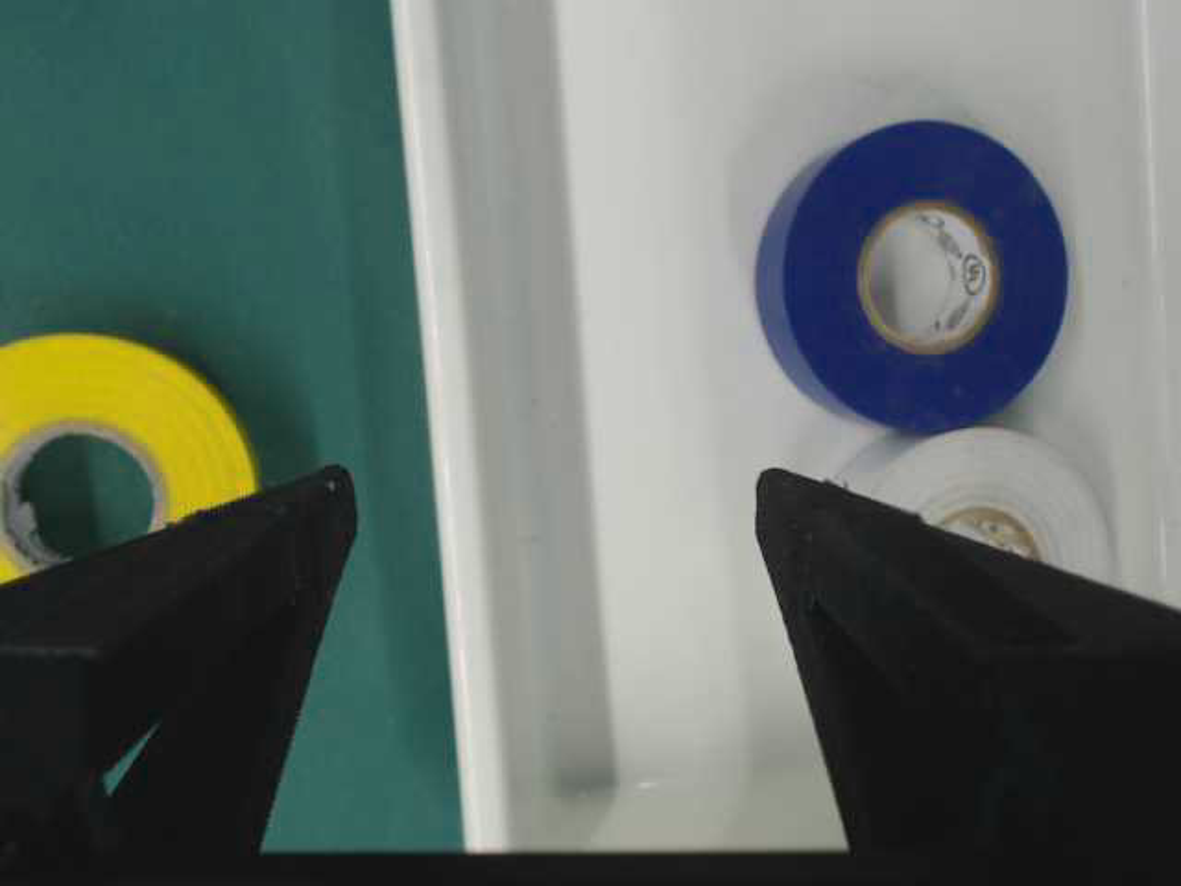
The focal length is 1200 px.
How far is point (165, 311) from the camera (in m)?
0.269
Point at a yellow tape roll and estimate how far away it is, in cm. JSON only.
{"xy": [113, 388], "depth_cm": 25.5}
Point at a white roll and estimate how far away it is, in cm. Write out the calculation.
Pixel: (986, 484)
Endpoints: (871, 445), (1106, 523)
Apparent span = sqrt((1106 - 871)^2 + (523 - 445)^2) = 248 px
Physical span: about 6.3 cm
Distance = focal length * physical span / apparent span = 1200 * 6.3 / 248 = 30.5 cm
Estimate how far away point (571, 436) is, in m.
0.292
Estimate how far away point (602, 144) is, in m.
0.288
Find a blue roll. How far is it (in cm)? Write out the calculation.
Pixel: (936, 379)
Endpoints: (768, 226), (1062, 319)
Apparent span = sqrt((1062 - 768)^2 + (319 - 226)^2) = 308 px
Physical span: about 7.7 cm
Distance = focal length * physical span / apparent span = 1200 * 7.7 / 308 = 30.0 cm
